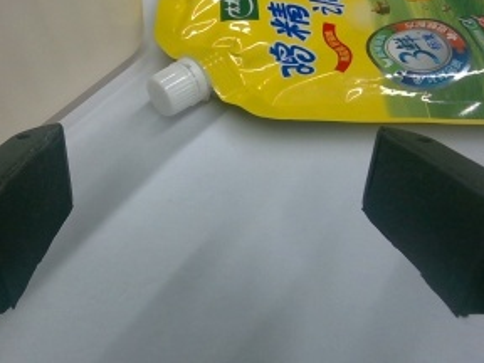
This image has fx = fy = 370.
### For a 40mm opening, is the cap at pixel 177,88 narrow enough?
yep

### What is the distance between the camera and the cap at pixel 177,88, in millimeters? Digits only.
156

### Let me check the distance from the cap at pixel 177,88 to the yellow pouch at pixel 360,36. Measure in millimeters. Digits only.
94

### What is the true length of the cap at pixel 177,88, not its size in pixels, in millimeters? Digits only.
28

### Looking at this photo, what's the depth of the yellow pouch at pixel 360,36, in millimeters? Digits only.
175

